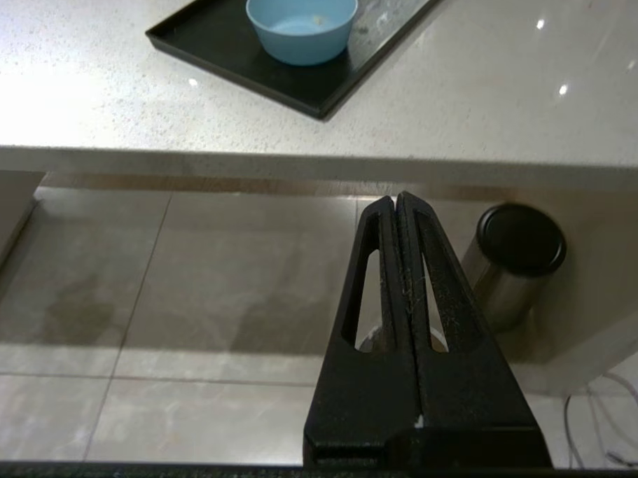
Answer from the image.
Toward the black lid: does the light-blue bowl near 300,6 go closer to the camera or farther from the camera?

farther

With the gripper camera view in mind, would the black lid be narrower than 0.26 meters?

yes

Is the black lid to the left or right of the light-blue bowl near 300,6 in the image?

right

